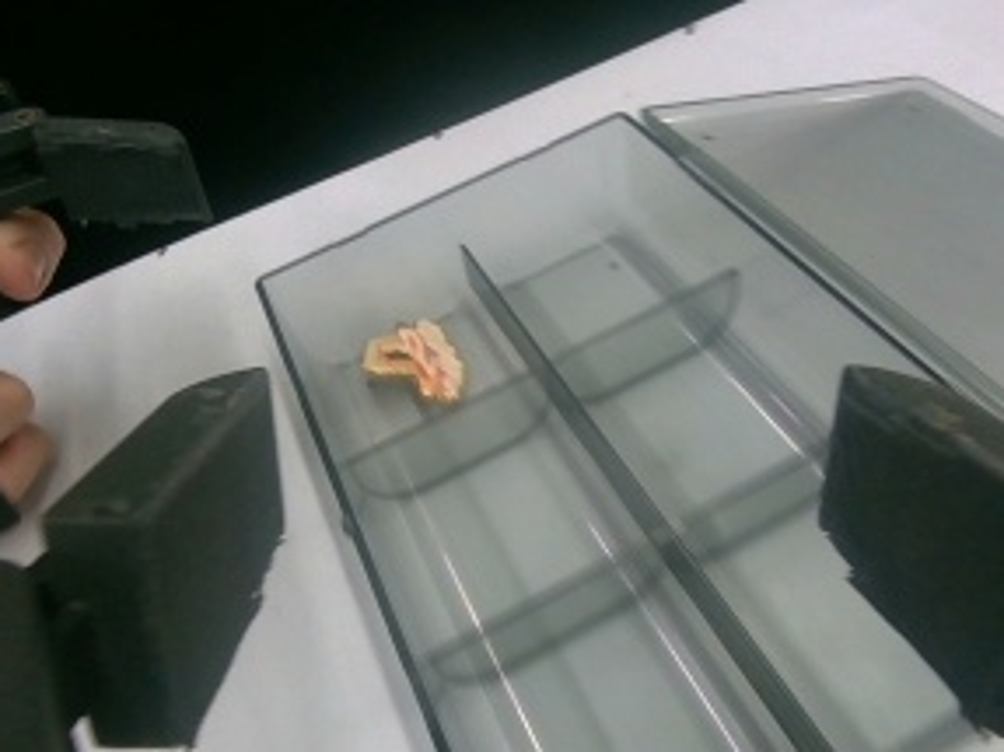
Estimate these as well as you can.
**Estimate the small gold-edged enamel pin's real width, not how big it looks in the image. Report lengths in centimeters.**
2.9 centimeters

